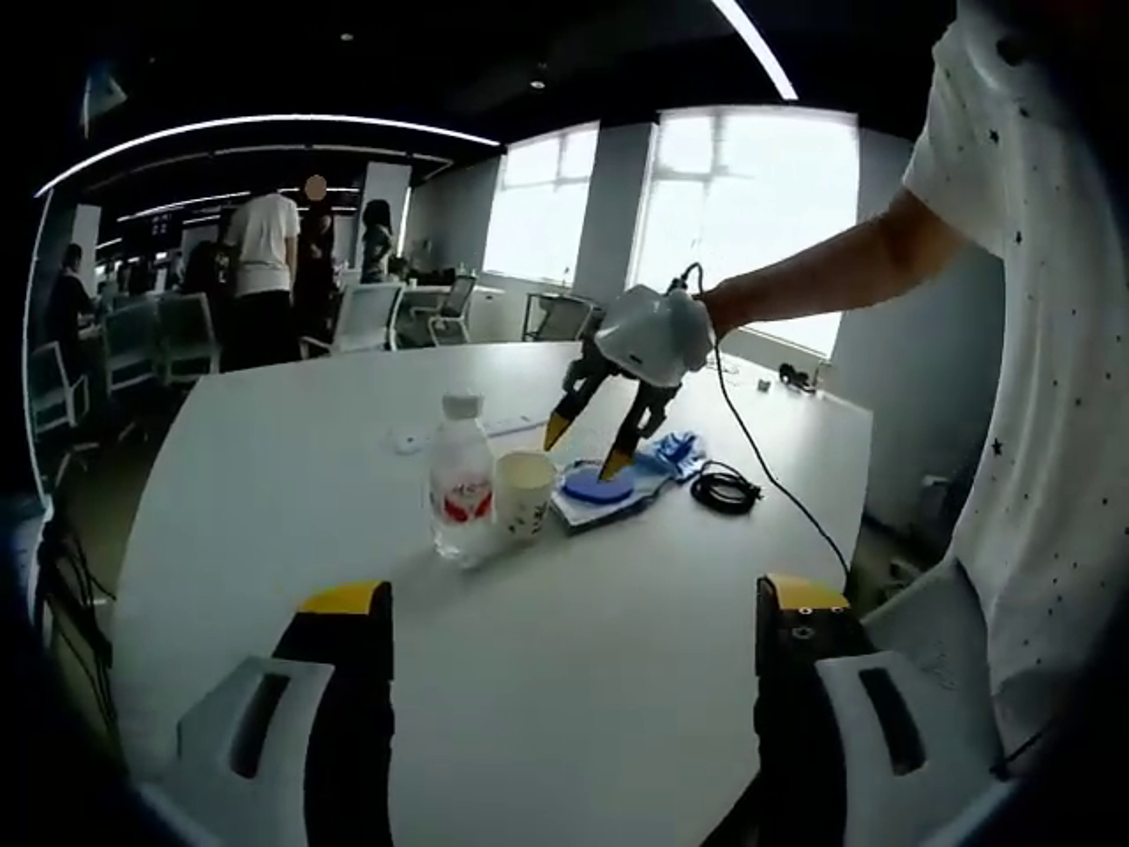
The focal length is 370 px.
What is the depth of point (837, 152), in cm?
154.1
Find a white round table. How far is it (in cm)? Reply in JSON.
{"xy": [265, 477], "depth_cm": 37.6}
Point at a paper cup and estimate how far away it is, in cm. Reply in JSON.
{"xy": [526, 494], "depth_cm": 37.0}
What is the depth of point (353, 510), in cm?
37.5
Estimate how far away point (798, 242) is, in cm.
196.8
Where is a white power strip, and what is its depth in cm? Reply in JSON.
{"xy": [514, 424], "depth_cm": 68.0}
